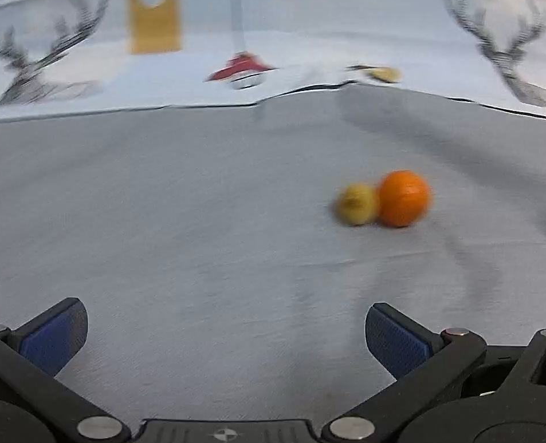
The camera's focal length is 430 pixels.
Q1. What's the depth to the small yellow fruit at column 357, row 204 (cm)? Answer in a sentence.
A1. The small yellow fruit at column 357, row 204 sits 26.4cm from the camera.

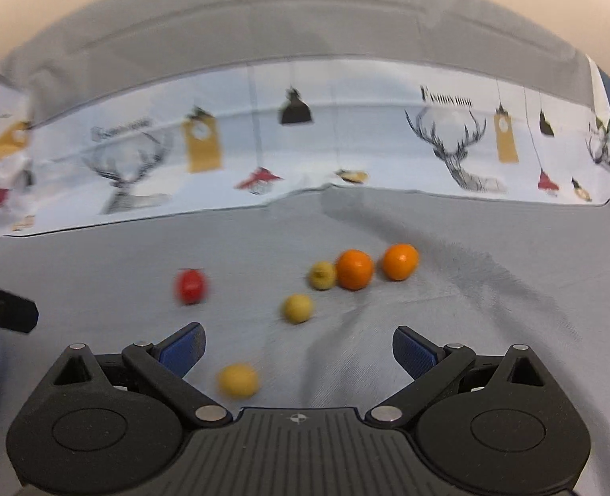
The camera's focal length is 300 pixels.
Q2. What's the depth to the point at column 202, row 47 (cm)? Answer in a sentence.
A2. The point at column 202, row 47 sits 40.1cm from the camera.

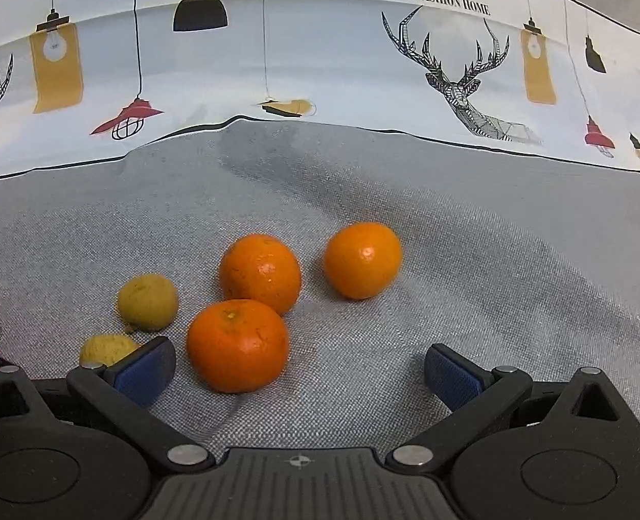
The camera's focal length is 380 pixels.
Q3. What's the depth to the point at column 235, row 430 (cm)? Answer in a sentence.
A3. The point at column 235, row 430 sits 11.5cm from the camera.

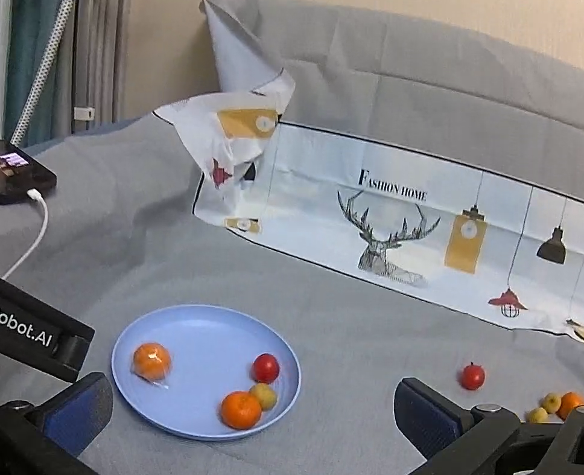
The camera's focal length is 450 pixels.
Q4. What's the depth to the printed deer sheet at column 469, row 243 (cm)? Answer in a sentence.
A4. The printed deer sheet at column 469, row 243 sits 76.6cm from the camera.

